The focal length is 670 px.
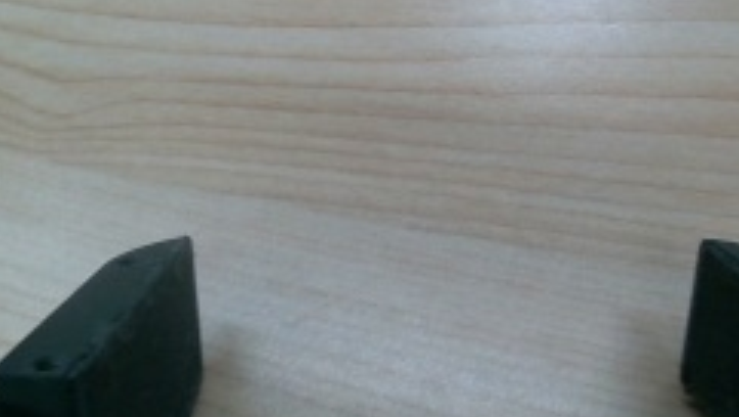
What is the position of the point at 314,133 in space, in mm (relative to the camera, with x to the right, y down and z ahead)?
(-10, -14, 128)

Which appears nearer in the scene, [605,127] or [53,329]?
[53,329]

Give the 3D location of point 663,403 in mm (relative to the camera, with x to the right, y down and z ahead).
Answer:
(45, 30, 99)

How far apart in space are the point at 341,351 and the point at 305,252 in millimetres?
19

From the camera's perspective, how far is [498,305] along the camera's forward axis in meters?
0.108

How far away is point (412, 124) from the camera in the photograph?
0.421 ft

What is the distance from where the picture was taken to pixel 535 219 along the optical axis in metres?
0.117

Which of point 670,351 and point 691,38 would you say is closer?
point 670,351

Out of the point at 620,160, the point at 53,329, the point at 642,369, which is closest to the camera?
the point at 53,329

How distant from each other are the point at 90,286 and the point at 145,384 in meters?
0.013

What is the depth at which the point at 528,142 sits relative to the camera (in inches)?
4.94

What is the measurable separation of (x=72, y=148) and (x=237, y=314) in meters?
0.048

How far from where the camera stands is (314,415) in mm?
100

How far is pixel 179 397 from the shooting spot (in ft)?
0.271

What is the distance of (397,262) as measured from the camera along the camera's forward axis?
0.371ft

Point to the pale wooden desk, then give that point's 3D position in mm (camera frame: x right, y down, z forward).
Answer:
(430, 53), at (13, -32, 138)

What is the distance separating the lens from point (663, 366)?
102mm

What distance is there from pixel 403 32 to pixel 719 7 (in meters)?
0.069
